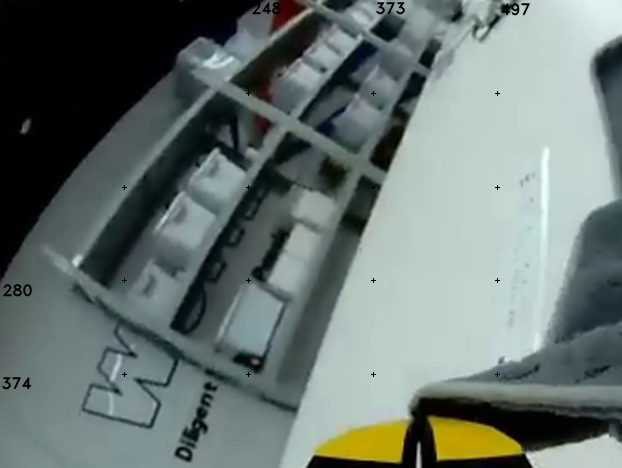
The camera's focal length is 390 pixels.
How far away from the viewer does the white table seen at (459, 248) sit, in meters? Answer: 0.44 meters
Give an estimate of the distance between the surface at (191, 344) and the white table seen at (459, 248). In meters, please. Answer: 1.57 meters
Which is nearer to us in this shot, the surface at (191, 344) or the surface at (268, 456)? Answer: The surface at (191, 344)
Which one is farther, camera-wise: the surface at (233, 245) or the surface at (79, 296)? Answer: The surface at (233, 245)
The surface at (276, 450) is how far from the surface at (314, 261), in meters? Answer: 1.21 meters
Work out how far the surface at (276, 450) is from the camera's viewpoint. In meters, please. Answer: 2.16 meters
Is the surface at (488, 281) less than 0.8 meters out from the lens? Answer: Yep
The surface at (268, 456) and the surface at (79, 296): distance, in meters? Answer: 1.57 meters
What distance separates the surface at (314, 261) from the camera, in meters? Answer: 2.31 meters
